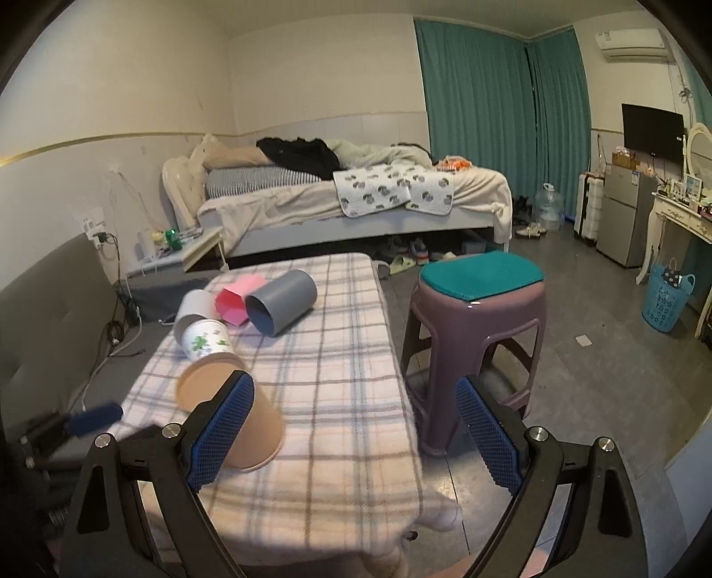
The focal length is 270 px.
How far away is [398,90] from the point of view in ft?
7.608

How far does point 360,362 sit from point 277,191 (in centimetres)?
143.8

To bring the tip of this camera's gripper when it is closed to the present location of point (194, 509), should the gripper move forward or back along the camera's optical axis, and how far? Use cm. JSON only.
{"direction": "back", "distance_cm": 8.9}

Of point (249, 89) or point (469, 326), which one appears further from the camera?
point (249, 89)

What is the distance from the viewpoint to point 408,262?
1.726 meters

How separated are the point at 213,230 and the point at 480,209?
61.82 inches

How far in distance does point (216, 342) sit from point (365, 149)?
202.8 cm

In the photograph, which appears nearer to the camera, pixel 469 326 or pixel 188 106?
pixel 469 326

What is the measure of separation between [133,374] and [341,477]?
30.95 inches

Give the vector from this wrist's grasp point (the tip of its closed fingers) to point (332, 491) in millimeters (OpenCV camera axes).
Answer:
(-21, 127, 63)

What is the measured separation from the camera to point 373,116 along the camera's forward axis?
96.96 inches

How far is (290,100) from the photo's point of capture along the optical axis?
2.306 metres

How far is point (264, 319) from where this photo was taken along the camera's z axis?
0.423 meters

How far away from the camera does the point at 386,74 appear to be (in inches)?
87.28

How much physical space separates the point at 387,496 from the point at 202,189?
1.970 meters

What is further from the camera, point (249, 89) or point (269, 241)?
point (249, 89)

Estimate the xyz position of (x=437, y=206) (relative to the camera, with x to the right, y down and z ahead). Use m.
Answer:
(0.469, -0.531, 1.477)

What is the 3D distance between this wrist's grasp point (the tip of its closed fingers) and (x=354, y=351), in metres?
0.227

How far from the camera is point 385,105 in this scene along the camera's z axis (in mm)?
2410

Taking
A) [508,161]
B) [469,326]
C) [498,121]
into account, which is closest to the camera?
[469,326]

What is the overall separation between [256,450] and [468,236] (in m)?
2.089

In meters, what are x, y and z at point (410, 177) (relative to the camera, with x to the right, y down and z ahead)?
(0.317, -0.703, 1.454)

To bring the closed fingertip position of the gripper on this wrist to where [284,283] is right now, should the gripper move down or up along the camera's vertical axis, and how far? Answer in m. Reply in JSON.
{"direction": "up", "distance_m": 0.059}

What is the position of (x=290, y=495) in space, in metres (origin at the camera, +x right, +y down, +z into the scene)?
(-0.057, 0.171, 0.188)

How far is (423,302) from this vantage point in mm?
588

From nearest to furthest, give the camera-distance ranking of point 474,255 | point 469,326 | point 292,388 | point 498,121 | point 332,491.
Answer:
point 332,491 < point 292,388 < point 469,326 < point 474,255 < point 498,121

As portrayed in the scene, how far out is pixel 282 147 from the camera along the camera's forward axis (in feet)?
5.368
